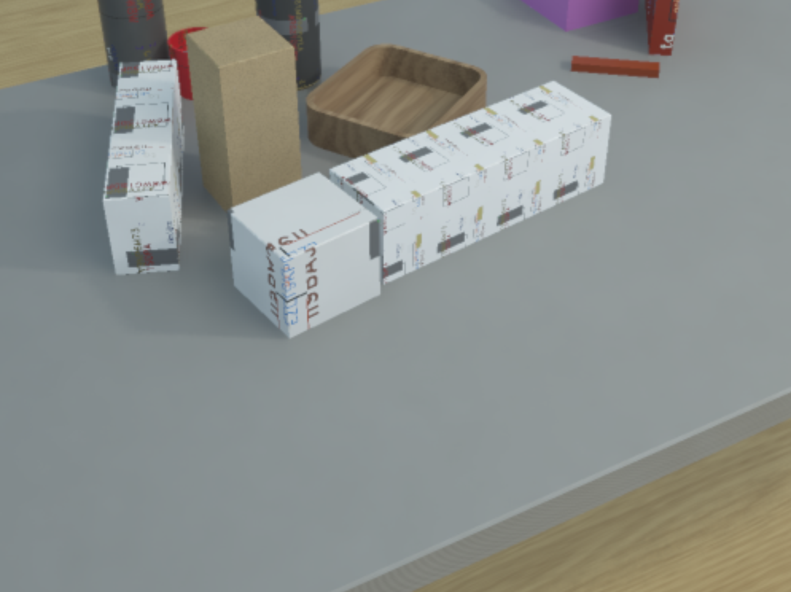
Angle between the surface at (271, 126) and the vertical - 0 deg
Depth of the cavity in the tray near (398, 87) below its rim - 3 cm
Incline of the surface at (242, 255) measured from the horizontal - 90 deg
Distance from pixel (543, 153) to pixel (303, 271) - 21 cm
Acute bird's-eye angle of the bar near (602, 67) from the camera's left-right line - 9 deg
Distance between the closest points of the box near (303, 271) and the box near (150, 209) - 4 cm
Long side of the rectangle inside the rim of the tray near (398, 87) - 12 cm
